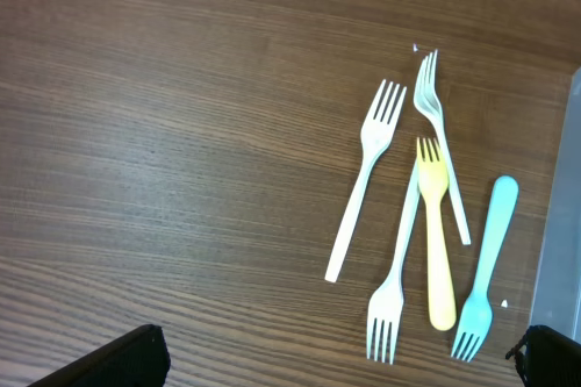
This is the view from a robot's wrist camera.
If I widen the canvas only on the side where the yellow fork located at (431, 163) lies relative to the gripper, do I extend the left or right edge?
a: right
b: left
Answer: a: right
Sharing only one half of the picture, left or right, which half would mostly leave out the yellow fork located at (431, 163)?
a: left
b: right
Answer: a: left
